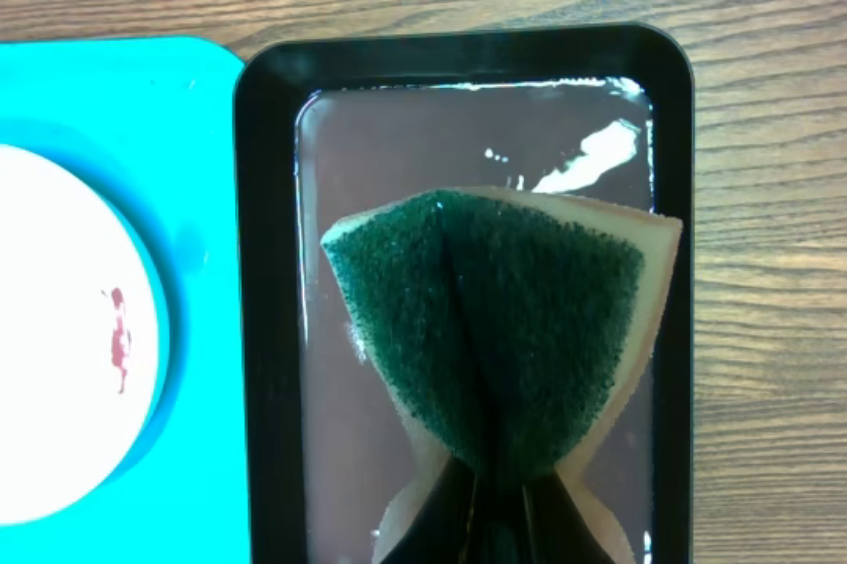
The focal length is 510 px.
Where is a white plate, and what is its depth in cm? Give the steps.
Position in the image: (82, 373)
Opposite edges: (83, 185), (83, 495)
Size in the image = 495 - 185 = 310 px
Real size ≈ 16.0 cm
Distance from the camera = focal length * real size / size in the image = 510 * 16.0 / 310 = 26.3 cm
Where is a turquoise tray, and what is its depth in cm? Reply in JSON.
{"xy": [116, 107], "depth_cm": 25.5}
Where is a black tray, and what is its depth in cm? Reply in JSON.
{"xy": [298, 69], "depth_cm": 22.3}
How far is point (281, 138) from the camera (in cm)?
23.6
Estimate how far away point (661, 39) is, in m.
0.195
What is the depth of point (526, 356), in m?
0.082
